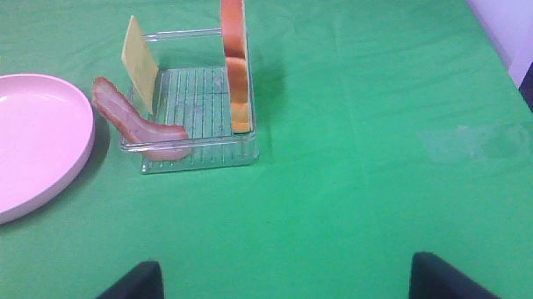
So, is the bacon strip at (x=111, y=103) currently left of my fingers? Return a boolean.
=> true
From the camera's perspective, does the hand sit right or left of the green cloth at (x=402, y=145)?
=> left
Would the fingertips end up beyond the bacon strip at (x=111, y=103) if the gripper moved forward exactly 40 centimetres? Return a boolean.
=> true
